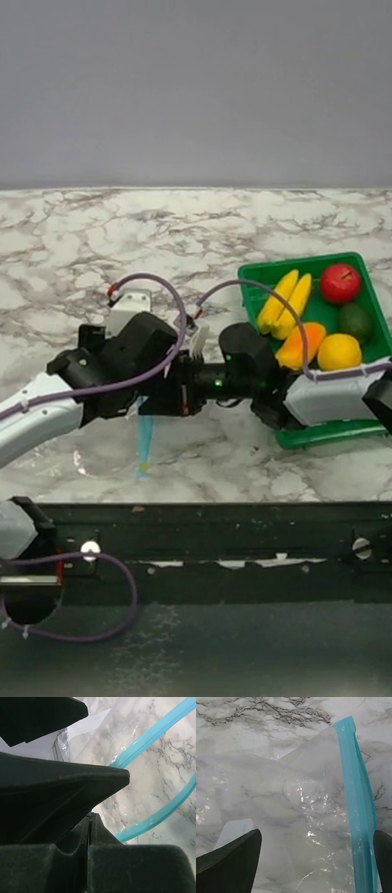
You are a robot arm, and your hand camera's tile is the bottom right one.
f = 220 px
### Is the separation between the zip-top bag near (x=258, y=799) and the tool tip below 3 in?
No.

